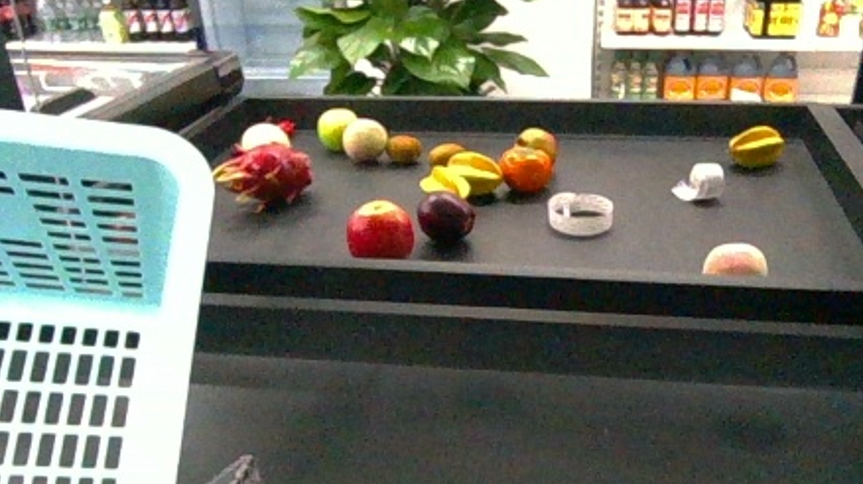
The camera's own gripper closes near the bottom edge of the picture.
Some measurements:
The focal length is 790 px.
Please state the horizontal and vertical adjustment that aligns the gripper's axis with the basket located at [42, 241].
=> 27.0 cm left; 12.0 cm down
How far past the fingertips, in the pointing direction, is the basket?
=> 31.9 cm
